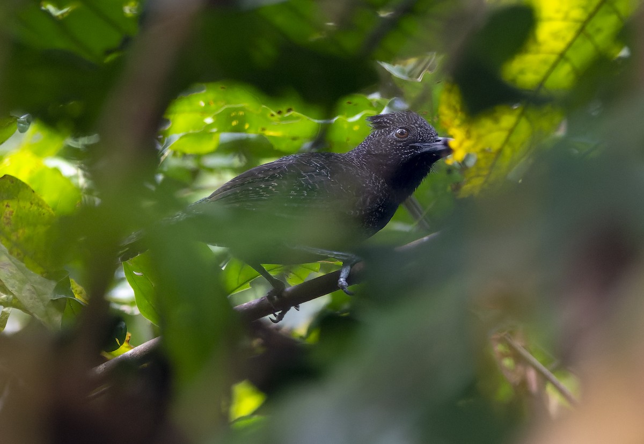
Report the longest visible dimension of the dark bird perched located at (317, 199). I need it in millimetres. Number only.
205
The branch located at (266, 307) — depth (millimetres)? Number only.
423
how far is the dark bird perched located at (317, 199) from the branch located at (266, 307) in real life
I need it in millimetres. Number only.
83
